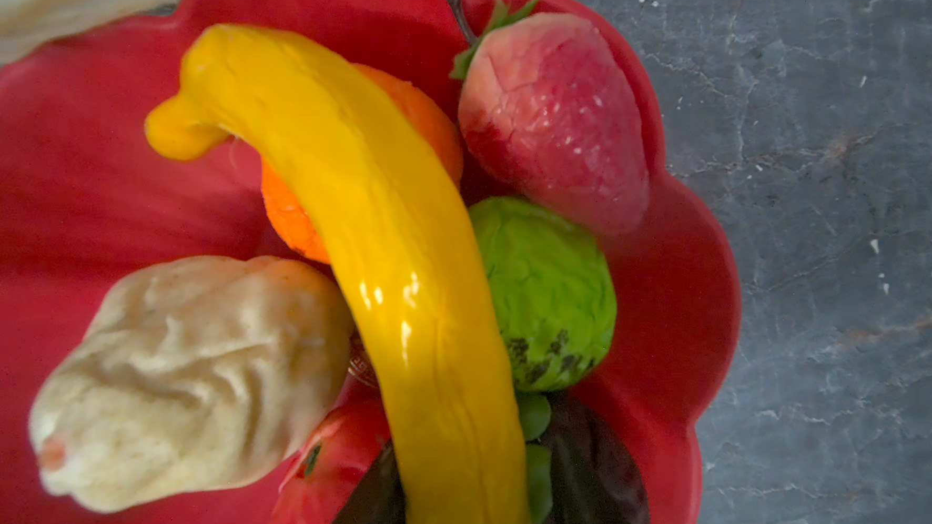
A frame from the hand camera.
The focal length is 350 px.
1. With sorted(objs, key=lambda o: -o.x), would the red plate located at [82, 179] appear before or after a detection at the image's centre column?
After.
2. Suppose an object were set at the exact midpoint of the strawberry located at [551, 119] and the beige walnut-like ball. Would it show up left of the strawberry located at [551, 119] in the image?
Yes.
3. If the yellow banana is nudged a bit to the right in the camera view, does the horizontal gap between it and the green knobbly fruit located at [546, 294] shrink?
Yes.
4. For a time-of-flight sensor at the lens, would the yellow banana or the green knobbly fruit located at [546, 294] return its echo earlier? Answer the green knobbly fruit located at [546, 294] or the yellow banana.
The yellow banana.
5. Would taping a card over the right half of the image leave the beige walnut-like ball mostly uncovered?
Yes.
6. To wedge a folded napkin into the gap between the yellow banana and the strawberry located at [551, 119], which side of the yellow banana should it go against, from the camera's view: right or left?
Right.
